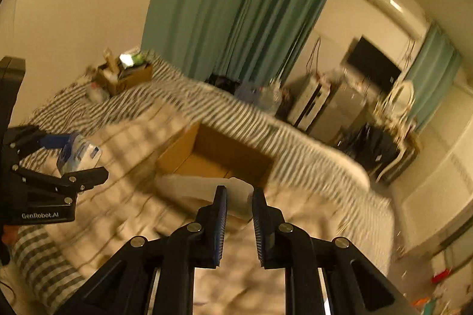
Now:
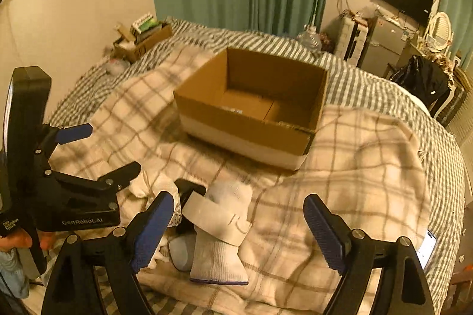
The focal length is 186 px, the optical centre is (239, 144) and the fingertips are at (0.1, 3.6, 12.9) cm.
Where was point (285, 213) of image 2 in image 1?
[229, 260]
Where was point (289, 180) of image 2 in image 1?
[233, 238]
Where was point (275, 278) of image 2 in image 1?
[221, 303]
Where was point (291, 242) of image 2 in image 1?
[232, 281]
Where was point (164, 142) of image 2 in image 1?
[138, 191]
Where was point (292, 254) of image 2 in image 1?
[233, 288]
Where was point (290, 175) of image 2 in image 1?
[235, 234]
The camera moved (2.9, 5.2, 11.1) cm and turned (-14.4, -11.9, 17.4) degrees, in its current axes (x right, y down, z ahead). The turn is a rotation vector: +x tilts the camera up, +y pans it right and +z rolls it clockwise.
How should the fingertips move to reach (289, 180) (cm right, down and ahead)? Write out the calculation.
In image 1: (233, 238)
Lens distortion: small
Without the rotation = (233, 238) rotated by (14.4, 11.9, -17.4) degrees = (291, 179)
Shift in x = 291 - 289 = 2 px, too small to triangulate
Depth by eye ≈ 27.7 cm
Right of the camera ≈ 7.7 cm
Down from the camera ≈ 5.7 cm
From the fingertips = (right, down, depth) - fingertips = (7.7, 5.7, 27.7) - (0.1, 3.6, 12.9) = (7.6, 2.1, 14.8) cm
Between the fingers? no
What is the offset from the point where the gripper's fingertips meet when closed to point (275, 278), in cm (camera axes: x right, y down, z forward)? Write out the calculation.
In image 1: (221, 303)
Lens distortion: too large to triangulate
Depth by eye ≈ 17.7 cm
Right of the camera ≈ 4.4 cm
Down from the camera ≈ 16.2 cm
From the fingertips = (right, down, depth) - fingertips = (4.4, 16.2, 17.7) - (0.1, 3.6, 12.9) = (4.3, 12.6, 4.8) cm
Between the fingers? no
